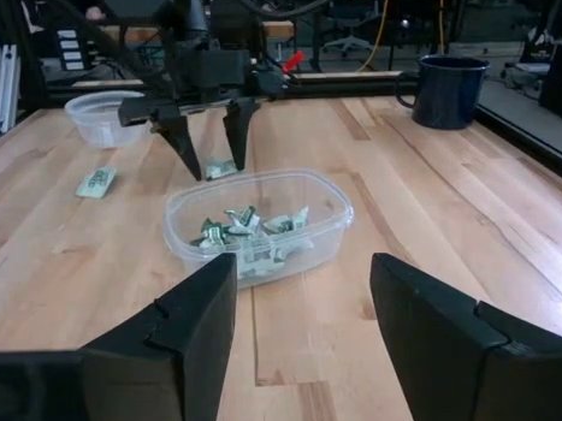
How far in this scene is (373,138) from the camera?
0.550 meters

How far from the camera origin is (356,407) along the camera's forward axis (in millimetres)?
222

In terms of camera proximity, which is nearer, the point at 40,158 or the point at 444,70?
the point at 40,158

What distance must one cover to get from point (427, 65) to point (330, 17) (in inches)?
127.83

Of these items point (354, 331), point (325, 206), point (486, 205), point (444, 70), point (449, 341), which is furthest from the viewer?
point (444, 70)

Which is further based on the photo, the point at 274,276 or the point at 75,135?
the point at 75,135

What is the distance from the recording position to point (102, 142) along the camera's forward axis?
1.728 ft

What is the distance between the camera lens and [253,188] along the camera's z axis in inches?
14.32

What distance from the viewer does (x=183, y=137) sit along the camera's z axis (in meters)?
0.405

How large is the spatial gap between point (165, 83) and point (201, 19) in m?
0.070

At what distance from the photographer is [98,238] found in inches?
13.98

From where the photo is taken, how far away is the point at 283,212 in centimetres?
39.1

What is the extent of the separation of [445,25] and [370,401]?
4068 mm

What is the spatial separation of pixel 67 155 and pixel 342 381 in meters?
0.454

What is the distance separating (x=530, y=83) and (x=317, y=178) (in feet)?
12.197

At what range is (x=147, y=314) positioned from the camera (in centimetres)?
6.9

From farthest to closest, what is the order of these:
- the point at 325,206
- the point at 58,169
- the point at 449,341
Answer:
the point at 58,169 → the point at 325,206 → the point at 449,341

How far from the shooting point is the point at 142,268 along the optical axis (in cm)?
32.0

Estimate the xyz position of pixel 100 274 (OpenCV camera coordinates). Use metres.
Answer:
(-0.146, 0.052, 0.314)

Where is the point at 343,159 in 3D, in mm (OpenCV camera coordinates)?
(79, -65, 495)

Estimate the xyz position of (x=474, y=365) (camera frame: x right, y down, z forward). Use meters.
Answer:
(0.031, 0.025, 0.063)

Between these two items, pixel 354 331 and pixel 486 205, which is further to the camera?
pixel 486 205

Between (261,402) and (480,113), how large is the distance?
55.1 centimetres
